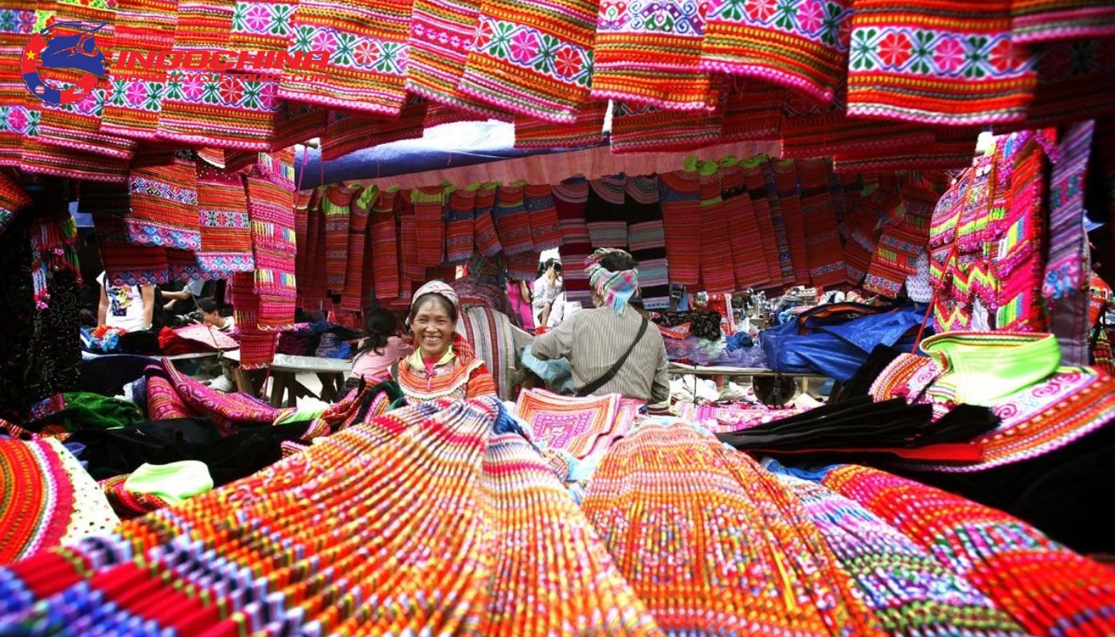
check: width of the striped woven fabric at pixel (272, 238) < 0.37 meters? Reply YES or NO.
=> YES
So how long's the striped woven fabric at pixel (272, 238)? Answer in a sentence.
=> The length of the striped woven fabric at pixel (272, 238) is about 0.67 meters.
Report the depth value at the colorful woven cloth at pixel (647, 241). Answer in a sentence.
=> The distance between the lens and the colorful woven cloth at pixel (647, 241) is 4.26 meters.
